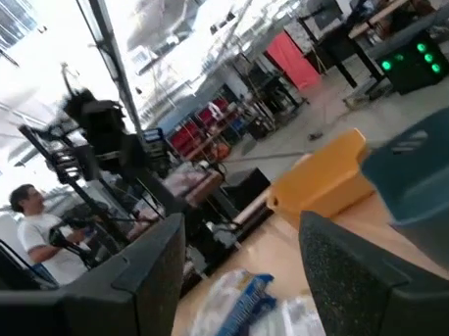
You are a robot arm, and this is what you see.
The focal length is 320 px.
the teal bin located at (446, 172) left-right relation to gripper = right
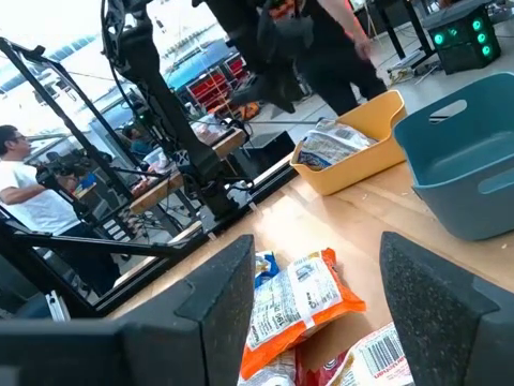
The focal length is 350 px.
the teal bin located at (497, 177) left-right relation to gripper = right
